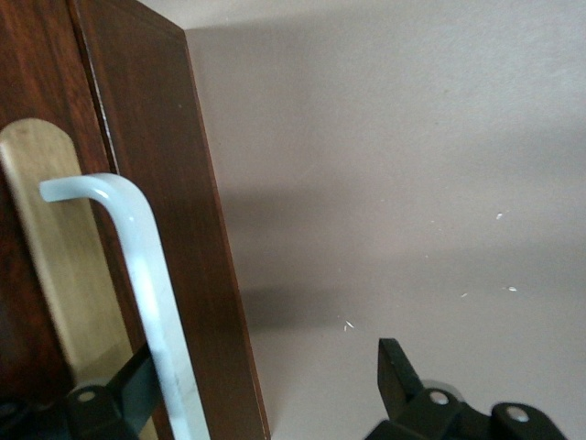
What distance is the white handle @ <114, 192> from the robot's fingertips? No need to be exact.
It's 10 cm.
